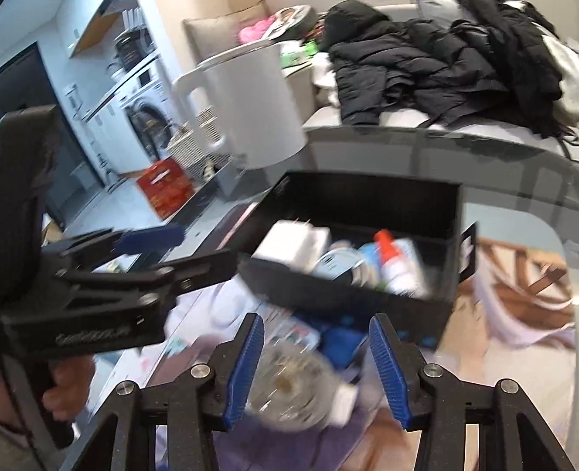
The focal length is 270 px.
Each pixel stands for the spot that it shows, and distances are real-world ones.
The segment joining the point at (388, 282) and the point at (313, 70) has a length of 91 centimetres.
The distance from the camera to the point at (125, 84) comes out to 127 centimetres.
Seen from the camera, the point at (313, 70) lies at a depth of 83 centimetres.
